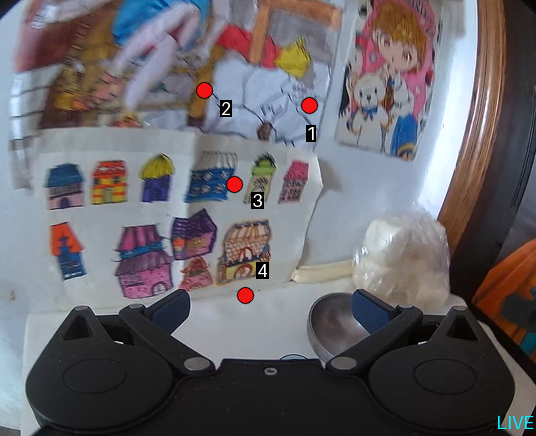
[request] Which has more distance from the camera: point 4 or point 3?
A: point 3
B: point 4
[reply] B
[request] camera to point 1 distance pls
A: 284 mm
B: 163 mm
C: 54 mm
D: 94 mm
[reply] A
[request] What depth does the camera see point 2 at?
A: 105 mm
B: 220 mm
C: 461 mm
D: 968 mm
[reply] B
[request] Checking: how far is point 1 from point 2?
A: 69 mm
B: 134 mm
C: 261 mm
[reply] B
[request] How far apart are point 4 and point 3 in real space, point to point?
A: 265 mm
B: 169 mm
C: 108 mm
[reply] B
